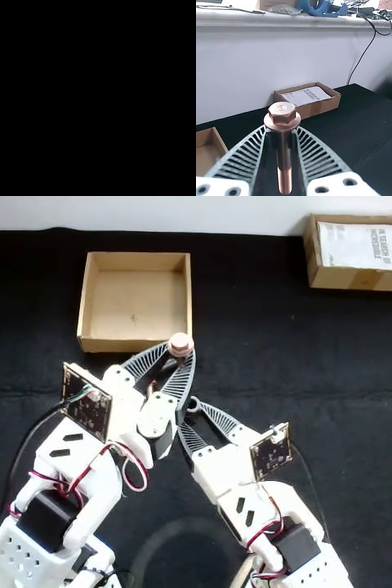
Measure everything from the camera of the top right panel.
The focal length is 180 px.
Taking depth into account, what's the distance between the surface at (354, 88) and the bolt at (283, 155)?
~68.9 cm
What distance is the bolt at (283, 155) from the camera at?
~13.1 cm
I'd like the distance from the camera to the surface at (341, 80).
~74.3 cm
